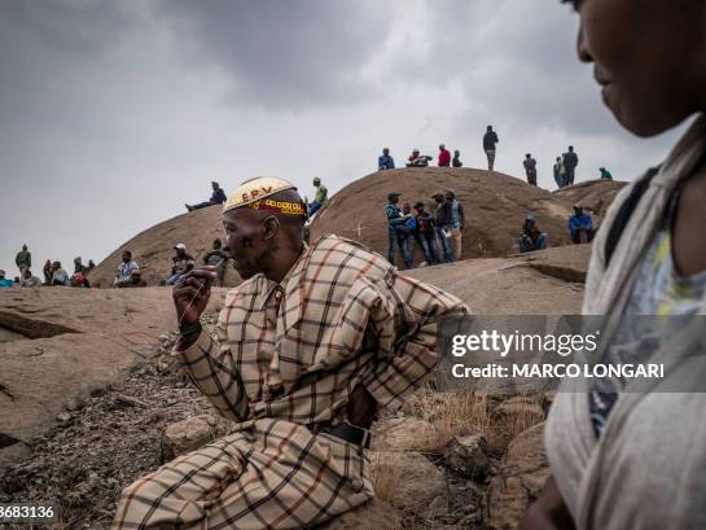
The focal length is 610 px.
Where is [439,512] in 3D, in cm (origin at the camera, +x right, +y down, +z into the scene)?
(46, 130, 318)

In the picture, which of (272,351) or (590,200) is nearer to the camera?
(272,351)

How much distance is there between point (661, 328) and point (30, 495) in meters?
4.35

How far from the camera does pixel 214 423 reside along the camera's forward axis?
422 cm

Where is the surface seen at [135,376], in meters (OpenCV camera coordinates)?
(-2.12, 1.08, 5.96)

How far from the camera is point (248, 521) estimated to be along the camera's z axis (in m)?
2.27

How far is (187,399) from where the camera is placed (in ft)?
17.4

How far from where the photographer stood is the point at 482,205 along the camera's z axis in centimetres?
1883

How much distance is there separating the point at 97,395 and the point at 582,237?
11.5m

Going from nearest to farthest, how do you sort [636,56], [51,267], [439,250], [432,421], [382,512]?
[636,56] → [382,512] → [432,421] → [439,250] → [51,267]

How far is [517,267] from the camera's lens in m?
7.88

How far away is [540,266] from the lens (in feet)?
25.9

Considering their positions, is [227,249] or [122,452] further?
[122,452]

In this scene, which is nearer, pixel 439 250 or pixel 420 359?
pixel 420 359

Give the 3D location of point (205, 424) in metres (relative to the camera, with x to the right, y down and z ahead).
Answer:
(-0.97, 1.05, 4.01)

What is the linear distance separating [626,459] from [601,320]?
24cm

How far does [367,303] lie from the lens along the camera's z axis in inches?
98.5

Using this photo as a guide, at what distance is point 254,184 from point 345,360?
1.02m

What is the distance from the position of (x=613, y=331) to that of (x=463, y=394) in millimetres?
3686

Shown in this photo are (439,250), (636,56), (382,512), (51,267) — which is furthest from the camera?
(51,267)

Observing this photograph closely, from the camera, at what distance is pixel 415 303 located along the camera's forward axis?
274cm

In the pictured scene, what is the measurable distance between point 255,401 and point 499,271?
5616 millimetres

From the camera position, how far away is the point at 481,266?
29.7ft
